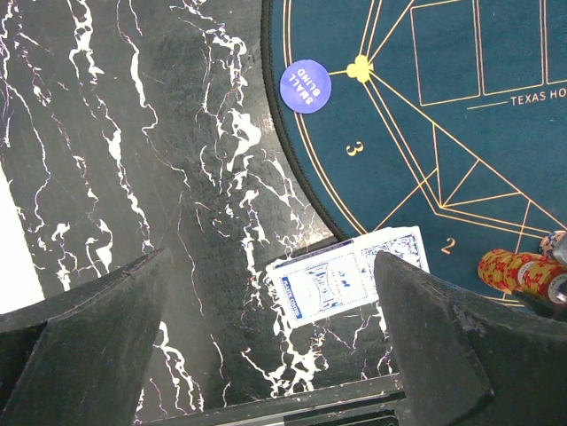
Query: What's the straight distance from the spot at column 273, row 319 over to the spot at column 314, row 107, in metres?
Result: Looks like 0.220 metres.
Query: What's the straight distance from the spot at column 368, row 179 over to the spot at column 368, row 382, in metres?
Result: Looks like 0.230 metres.
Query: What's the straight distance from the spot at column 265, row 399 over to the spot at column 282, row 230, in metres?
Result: Looks like 0.196 metres.
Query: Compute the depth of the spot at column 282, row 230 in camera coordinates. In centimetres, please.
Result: Around 35.4 centimetres.
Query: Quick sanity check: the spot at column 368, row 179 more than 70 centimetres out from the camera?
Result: No.
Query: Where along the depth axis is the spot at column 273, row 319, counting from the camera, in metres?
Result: 0.371 metres or so.
